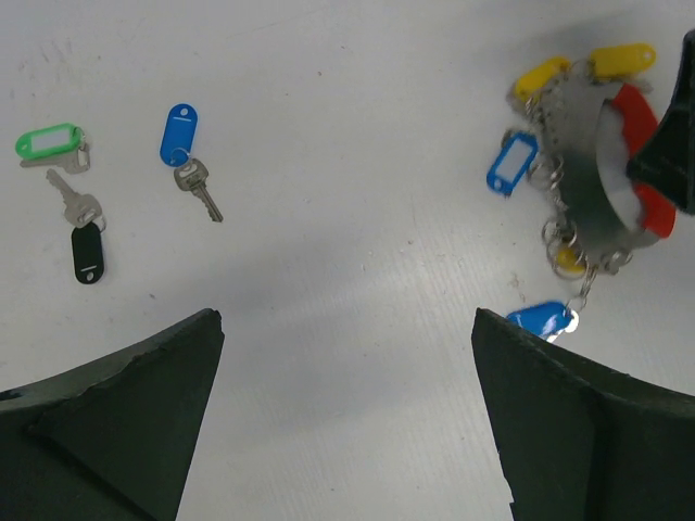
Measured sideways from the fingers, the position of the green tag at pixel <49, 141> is 0.227 meters left.
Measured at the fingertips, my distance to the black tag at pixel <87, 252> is 0.249 meters.
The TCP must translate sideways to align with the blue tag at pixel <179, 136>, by 0.129 meters left.
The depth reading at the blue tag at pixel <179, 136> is 0.318 meters.
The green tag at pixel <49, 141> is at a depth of 0.316 meters.
